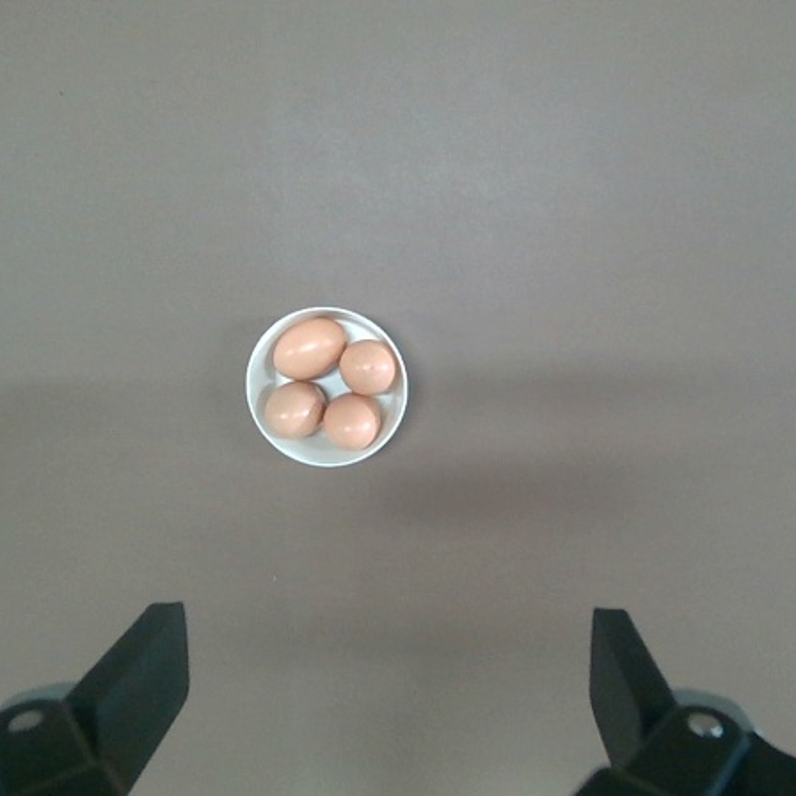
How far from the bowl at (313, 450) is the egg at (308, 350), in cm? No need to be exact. 8 cm.
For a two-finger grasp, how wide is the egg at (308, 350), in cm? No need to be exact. 4 cm.
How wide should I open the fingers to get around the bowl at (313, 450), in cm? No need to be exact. 12 cm.
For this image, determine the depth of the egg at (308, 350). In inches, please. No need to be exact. 20 in.
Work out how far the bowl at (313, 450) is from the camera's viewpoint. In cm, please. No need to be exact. 52 cm.
